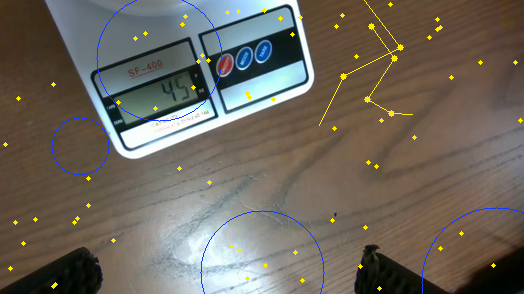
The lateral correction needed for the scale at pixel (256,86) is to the right.
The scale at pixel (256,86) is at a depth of 8.3in.
